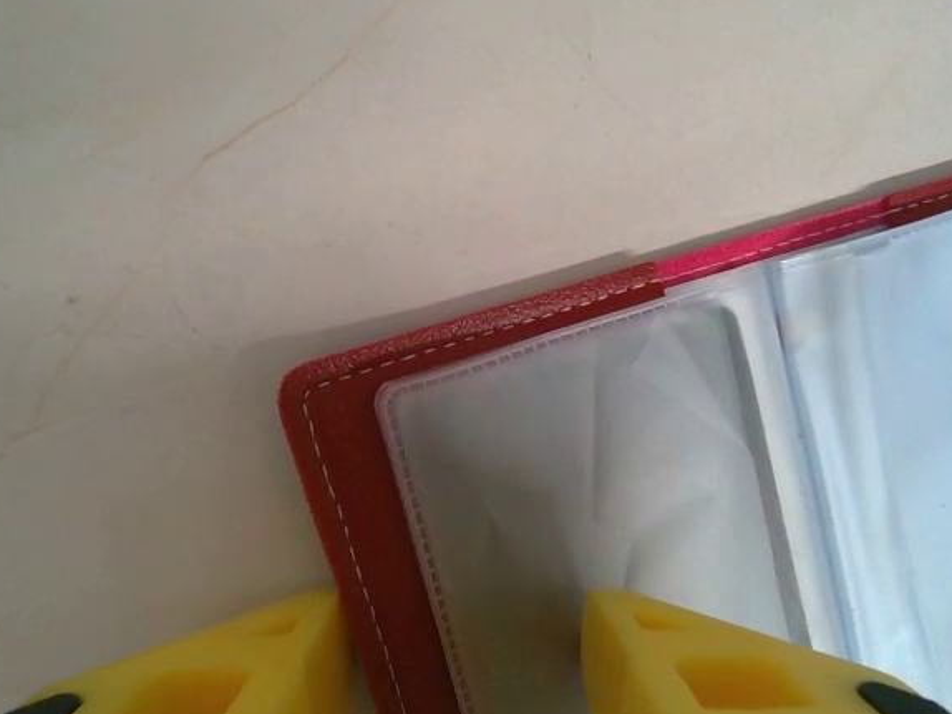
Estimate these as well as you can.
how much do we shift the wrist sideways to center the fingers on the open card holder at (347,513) Left by 1.6 cm.
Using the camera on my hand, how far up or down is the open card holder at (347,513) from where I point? Up by 1.8 cm.
